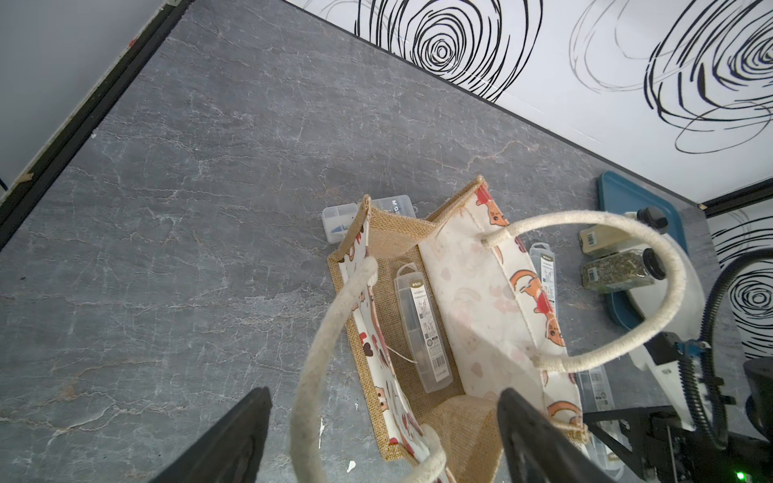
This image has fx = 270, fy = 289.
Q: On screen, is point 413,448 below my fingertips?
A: yes
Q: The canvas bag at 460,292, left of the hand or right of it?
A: right
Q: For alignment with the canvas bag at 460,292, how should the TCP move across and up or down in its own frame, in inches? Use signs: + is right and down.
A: [3.6, 4.2]
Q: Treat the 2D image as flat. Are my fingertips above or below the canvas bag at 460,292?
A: below
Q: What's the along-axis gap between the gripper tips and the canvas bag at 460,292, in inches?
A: 7.9
